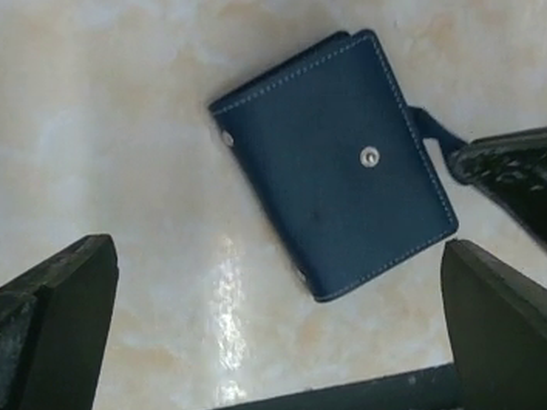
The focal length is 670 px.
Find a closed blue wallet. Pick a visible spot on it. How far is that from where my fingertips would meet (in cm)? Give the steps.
Where the fingertips would meet: pixel (273, 257), depth ~ 14.9 cm
Closed blue wallet: pixel (332, 164), depth ~ 29.4 cm
Forward = object depth - fingertip depth = 29.4 - 14.9 = 14.5 cm
Right of the fingertips ~ 2.6 cm
Down from the fingertips ~ -2.2 cm
Total distance = sqrt(forward**2 + right**2 + down**2) = sqrt(14.5**2 + 2.6**2 + (-2.2)**2) = 14.9 cm
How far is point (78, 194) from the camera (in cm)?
27.0
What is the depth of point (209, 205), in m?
0.295
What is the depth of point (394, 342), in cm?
34.3
